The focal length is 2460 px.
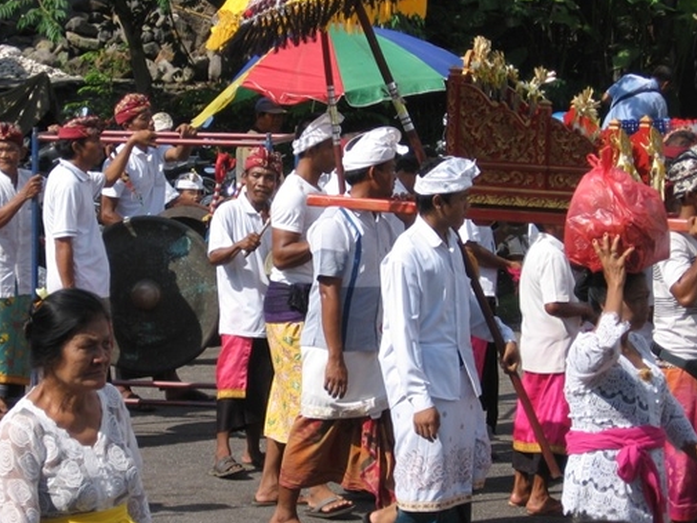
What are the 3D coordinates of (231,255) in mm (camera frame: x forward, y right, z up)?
(13214, -630, 30)

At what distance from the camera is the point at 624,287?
7825mm

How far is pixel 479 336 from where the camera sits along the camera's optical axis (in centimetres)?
1084

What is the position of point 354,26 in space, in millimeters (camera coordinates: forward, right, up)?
(11347, 25, 1082)

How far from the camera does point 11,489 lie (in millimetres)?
6347

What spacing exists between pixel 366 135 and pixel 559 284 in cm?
152

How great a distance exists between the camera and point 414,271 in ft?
30.7

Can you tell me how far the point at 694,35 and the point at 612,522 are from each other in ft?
81.7

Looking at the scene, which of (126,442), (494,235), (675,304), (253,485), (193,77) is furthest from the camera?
(193,77)

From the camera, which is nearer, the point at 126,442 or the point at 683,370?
the point at 126,442

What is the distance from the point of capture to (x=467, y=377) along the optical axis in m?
9.53

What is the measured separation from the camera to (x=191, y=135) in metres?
14.7

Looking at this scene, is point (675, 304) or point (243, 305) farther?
point (243, 305)

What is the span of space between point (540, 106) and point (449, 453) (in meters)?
1.76

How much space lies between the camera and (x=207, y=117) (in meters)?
18.1

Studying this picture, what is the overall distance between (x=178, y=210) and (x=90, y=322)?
40.2ft

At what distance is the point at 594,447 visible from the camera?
8161 millimetres

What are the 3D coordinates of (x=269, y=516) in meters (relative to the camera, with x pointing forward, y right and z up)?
(11.78, -0.38, -1.22)

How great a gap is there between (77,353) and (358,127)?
1915cm

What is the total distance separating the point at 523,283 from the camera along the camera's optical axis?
11.9m

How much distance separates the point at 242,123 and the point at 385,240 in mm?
16166

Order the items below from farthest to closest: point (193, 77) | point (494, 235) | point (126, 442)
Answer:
1. point (193, 77)
2. point (494, 235)
3. point (126, 442)

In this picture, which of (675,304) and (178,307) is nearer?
(675,304)
